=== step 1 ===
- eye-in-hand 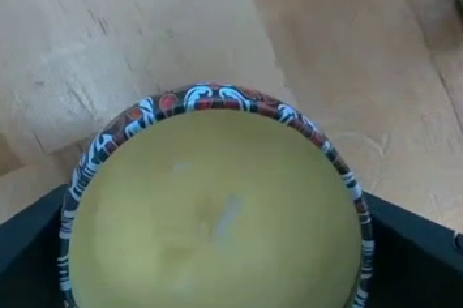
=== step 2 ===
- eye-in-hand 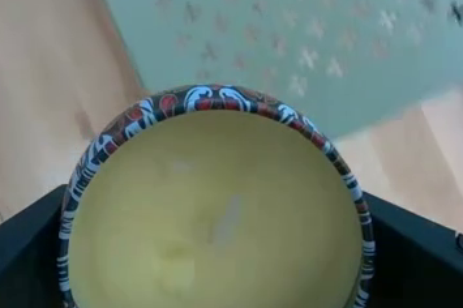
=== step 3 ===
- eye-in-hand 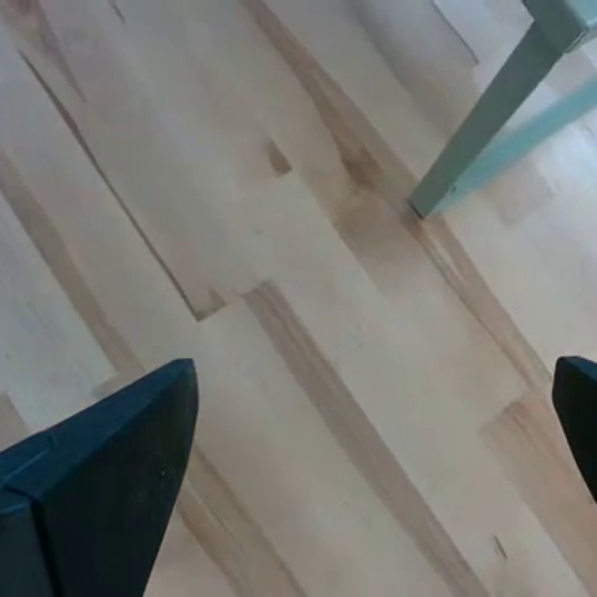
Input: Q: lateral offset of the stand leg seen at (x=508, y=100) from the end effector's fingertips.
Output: Right 5.4 cm.
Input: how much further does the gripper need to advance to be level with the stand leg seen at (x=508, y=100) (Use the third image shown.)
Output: 12.3 cm.
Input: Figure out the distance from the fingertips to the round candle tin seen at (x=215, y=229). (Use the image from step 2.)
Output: 2.0 cm.
